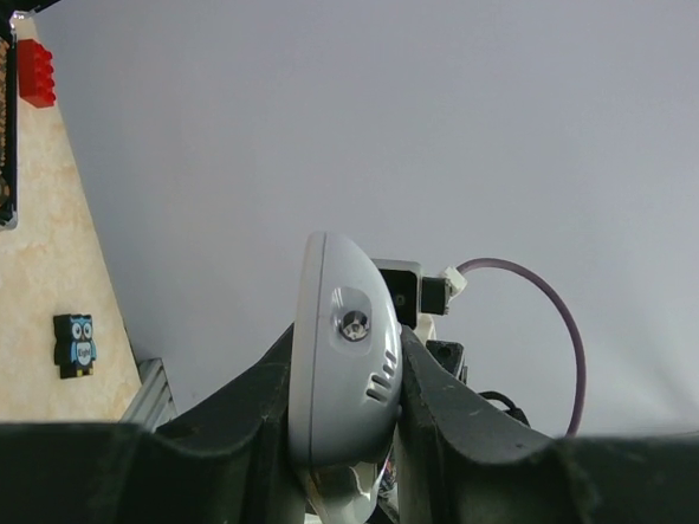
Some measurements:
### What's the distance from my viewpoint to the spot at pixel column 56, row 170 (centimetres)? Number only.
59.5

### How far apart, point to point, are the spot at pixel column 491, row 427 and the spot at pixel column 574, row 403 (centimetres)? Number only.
87.0

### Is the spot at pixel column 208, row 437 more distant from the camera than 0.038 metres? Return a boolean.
True

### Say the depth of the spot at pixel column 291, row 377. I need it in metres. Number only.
0.093

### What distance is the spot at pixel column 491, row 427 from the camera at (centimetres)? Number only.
7.5

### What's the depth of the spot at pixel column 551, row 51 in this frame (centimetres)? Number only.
66.9

